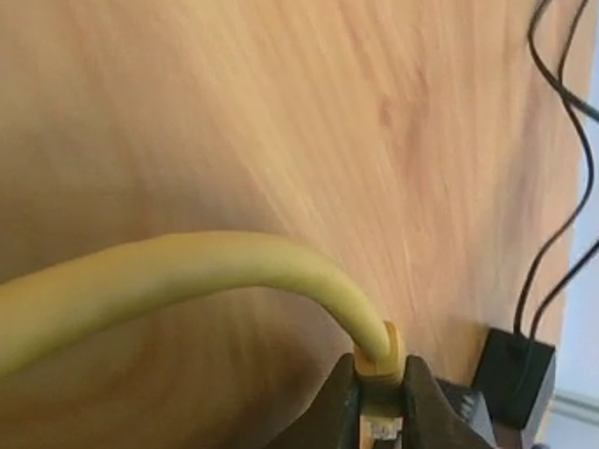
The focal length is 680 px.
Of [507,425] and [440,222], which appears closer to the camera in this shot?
[440,222]

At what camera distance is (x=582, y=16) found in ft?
1.123

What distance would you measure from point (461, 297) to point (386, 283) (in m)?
0.087

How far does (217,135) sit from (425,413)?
0.175 feet

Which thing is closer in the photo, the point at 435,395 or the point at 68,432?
the point at 68,432

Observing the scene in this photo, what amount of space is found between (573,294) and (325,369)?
0.591 meters

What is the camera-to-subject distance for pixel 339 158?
0.131 m

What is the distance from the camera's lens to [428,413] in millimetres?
106

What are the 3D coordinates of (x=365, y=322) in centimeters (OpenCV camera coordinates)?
(1.1, 1.7, 11.4)

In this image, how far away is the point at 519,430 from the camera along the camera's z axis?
0.964 feet

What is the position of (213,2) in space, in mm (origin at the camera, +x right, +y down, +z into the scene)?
(-10, -28, 90)

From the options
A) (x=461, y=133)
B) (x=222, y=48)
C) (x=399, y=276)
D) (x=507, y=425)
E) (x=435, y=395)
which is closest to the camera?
(x=222, y=48)

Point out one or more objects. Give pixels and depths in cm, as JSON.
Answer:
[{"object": "small black adapter", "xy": [516, 383], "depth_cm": 30.2}, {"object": "yellow plug", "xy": [376, 353], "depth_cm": 12.3}]

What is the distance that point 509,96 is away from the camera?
24.1 centimetres

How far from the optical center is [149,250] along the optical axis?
0.233ft

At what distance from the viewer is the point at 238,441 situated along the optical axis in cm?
12.0

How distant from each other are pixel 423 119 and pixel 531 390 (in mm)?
182

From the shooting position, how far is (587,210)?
21.67 inches
